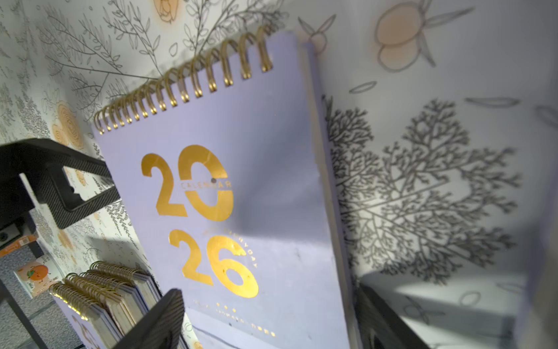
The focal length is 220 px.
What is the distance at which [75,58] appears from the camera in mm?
145

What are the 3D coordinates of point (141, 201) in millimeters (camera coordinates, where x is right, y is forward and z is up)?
(-89, 139, -16)

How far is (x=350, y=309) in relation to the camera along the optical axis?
0.09 metres

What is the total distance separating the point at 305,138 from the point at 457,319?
0.264 ft

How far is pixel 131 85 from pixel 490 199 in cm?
16.7

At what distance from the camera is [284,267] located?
0.320ft

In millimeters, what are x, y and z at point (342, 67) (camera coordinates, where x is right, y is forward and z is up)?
(20, 70, 31)

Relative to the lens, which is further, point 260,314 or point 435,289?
point 260,314

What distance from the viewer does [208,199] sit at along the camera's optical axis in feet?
0.35

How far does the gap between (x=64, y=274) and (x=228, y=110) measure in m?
0.71

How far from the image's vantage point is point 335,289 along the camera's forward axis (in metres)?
0.09

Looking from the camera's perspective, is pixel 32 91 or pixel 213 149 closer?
pixel 213 149

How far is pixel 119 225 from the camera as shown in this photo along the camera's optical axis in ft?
0.70

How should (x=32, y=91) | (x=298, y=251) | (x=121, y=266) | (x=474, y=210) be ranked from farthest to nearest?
(x=121, y=266) > (x=32, y=91) > (x=298, y=251) > (x=474, y=210)

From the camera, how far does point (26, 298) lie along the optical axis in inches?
22.79

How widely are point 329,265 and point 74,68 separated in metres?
0.20

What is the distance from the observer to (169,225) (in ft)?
0.44

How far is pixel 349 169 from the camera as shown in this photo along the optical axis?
8.1 cm

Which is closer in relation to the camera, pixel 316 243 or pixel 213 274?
pixel 316 243

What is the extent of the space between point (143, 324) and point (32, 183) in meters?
0.17

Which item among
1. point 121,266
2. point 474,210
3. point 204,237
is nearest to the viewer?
point 474,210

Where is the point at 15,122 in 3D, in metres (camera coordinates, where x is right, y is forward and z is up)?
(-0.344, 0.271, 0.064)
